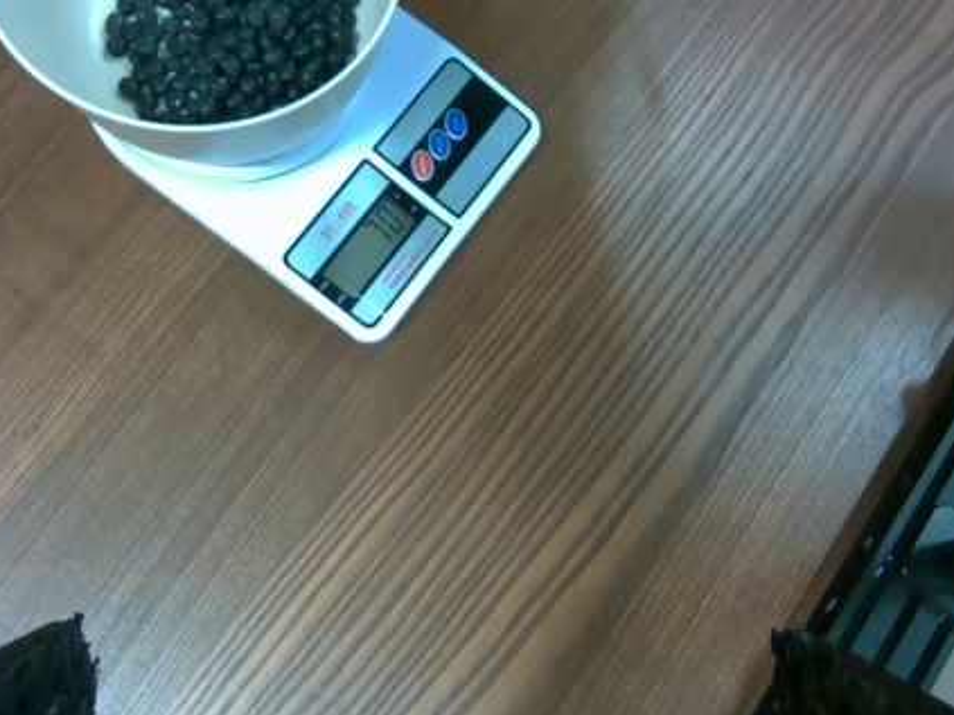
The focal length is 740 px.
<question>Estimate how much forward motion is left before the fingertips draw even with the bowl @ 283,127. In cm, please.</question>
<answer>24.0cm</answer>
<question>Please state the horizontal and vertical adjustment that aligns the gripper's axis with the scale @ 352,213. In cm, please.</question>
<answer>left 4.7cm; up 0.1cm</answer>
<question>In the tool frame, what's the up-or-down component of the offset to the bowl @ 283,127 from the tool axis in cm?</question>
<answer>up 4.5cm</answer>
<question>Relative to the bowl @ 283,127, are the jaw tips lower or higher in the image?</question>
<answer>lower</answer>
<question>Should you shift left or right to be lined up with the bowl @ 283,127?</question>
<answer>left</answer>
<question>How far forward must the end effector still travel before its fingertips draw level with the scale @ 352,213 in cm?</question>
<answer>29.1cm</answer>
